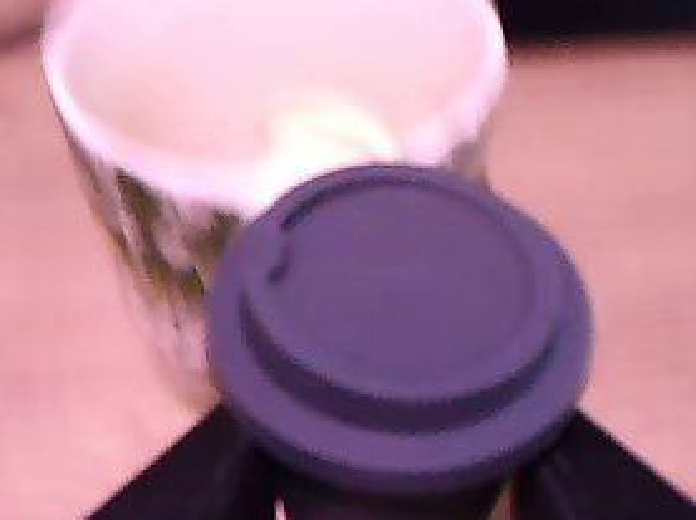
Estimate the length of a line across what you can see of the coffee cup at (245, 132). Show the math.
True size ≈ 8.2 cm
Endpoints: (90, 205), (496, 17)
Apparent size = √((496 − 90)² + (205 − 17)²) = 447 px
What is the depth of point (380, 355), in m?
0.098
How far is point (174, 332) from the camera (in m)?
0.225
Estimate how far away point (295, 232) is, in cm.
10.9
